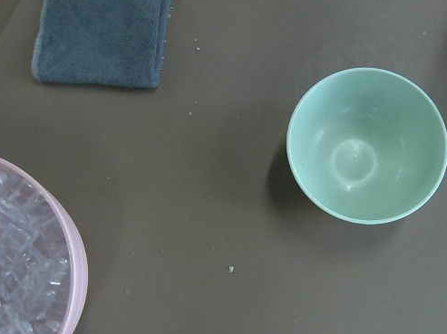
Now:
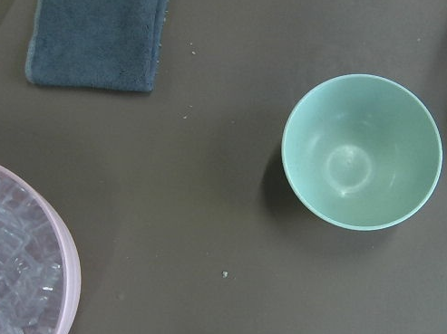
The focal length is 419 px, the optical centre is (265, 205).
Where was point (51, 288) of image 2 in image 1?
[58, 282]
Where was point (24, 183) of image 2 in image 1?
[31, 179]
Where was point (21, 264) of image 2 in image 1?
[29, 259]
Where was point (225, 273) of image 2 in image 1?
[231, 268]
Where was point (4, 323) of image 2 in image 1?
[13, 318]
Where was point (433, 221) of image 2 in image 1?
[440, 215]
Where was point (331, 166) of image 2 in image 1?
[336, 160]
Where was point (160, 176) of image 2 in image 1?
[165, 171]
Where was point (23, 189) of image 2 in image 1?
[30, 185]
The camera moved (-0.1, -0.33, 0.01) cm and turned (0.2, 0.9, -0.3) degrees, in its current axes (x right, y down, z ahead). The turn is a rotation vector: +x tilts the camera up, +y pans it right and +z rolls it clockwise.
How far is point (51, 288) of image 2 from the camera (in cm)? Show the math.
Same point in image 1: (58, 282)
Lens distortion: small
Corrected for the turn = (58, 282) rotated by (-0.2, -0.9, 0.3) degrees = (49, 283)
Parallax in y = 283 − 288 = -5 px, too small to triangulate
Estimated depth ≈ 32.4 cm
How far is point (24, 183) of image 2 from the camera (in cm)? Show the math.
Same point in image 1: (31, 179)
Lens distortion: small
Corrected for the turn = (31, 179) rotated by (-0.2, -0.9, 0.3) degrees = (22, 179)
Parallax in y = 179 − 183 = -4 px, too small to triangulate
Estimated depth ≈ 30.4 cm
